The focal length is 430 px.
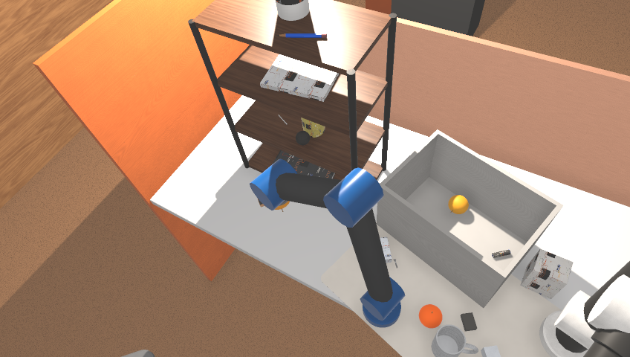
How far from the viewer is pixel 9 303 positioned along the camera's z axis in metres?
2.113

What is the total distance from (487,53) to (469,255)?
0.557 m

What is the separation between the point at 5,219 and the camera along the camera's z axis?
2.403 m

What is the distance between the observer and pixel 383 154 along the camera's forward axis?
1.370 metres

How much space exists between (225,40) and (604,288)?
1315mm

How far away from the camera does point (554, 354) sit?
3.444 feet

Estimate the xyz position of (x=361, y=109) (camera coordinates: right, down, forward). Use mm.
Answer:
(116, -172, 1071)

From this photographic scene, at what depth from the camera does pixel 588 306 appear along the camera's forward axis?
0.933 m

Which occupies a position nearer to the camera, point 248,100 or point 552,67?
point 552,67

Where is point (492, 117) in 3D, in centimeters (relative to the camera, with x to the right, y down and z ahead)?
(55.6, -18.9, 133.6)

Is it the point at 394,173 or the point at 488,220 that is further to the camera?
the point at 488,220

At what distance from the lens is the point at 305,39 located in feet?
3.105

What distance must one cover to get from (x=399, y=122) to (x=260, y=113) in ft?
1.742

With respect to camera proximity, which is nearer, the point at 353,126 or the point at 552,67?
the point at 353,126

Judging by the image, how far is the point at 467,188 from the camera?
1294mm

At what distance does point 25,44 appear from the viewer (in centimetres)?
226.9

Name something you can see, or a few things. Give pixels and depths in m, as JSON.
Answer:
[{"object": "mug", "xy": [451, 342], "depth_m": 1.113}, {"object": "book", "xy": [299, 79], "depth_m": 1.136}, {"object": "box", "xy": [547, 274], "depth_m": 1.079}, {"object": "pencil", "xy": [304, 35], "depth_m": 0.942}]

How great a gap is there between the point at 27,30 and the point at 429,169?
2.210 m
